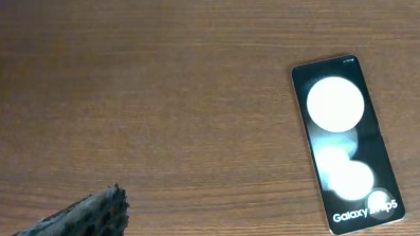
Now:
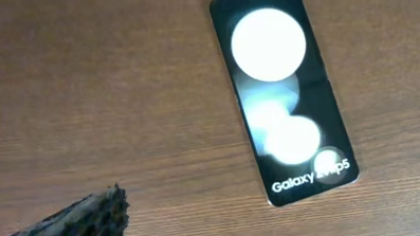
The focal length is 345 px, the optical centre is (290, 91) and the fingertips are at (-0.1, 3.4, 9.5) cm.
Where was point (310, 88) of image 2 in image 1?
[367, 140]
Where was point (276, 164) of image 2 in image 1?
[337, 199]
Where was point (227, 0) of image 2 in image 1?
[306, 69]
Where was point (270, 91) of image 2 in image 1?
[335, 140]
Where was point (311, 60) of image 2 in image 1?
[368, 118]
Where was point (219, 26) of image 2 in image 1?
[298, 88]
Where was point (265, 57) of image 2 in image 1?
[332, 113]
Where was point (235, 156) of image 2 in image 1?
[304, 189]
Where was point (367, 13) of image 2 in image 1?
[412, 85]
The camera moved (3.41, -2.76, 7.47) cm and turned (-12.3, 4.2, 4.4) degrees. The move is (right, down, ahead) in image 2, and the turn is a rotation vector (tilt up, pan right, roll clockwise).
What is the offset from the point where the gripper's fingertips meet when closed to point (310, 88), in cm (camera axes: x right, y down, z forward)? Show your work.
Match in image 1: (367, 140)
Lens distortion: small
Corrected for the turn = (367, 140) rotated by (12.3, -4.2, -4.4) degrees = (341, 60)
Disparity in x = 341 - 310 = 31 px
Pixels from centre = 341 - 290 = 51 px
Depth = (focal length * move right - pixels from centre * move ahead) / disparity = (345 * 3.41 - 51 * 7.47) / 31 = (1176.45 - 380.97) / 31 = 795.48 / 31 = 25.7 cm
Right of the camera = (x - centre x) * depth / focal length = (310 - 290) * 25.7 / 345 = 1.5 cm
Down from the camera = (y - centre y) * depth / focal length = (88 - 91) * 25.7 / 345 = -0.2 cm
Offset = (right, down, depth) - fingertips = (1.5, -0.2, 25.7) - (-0.1, 3.4, 9.5) = (1.6, -3.6, 16.2) cm
Would the fingertips close on that exact spot? no
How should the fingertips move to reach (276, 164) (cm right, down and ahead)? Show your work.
Match in image 1: (337, 199)
Lens distortion: small
Corrected for the turn = (337, 199) rotated by (12.3, -4.2, -4.4) degrees = (315, 118)
Disparity in y = 118 - 164 = -46 px
Pixels from centre = 118 - 91 = 27 px
Depth = (focal length * move down - pixels from centre * move ahead) / disparity = (345 * (-2.76) - 27 * 7.47) / (-46) = (-952.2 - 201.69) / (-46) = -1153.89 / (-46) = 25.1 cm
Right of the camera = (x - centre x) * depth / focal length = (276 - 290) * 25.1 / 345 = -1.0 cm
Down from the camera = (y - centre y) * depth / focal length = (164 - 91) * 25.1 / 345 = 5.3 cm
Offset = (right, down, depth) - fingertips = (-1.0, 5.3, 25.1) - (-0.1, 3.4, 9.5) = (-0.9, 1.9, 15.6) cm
Would the fingertips close on that exact spot? no
